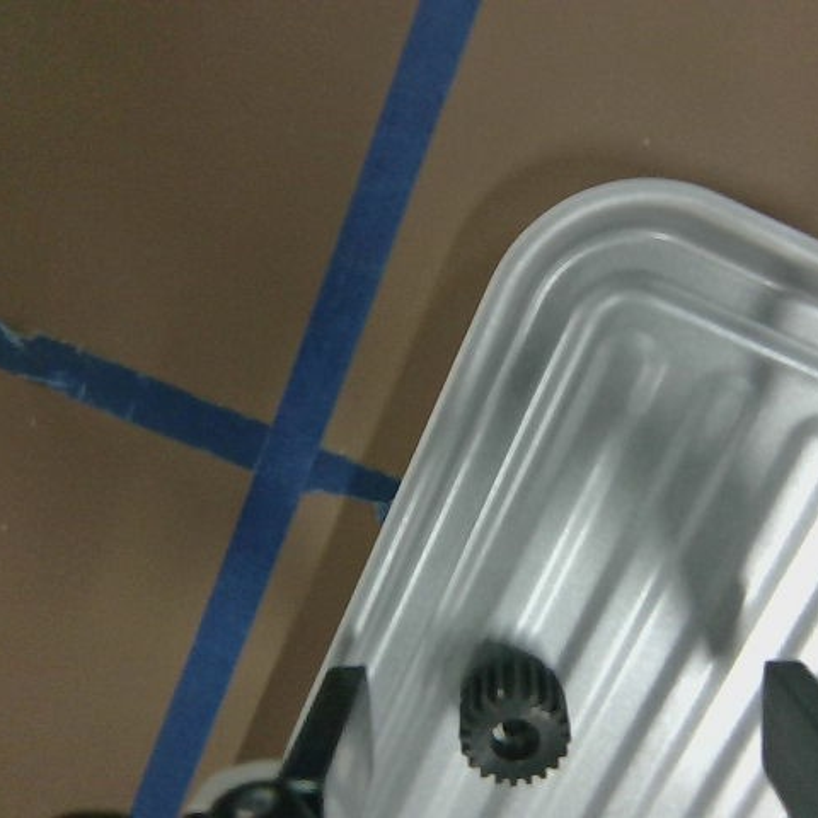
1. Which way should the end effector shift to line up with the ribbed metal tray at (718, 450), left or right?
Right.
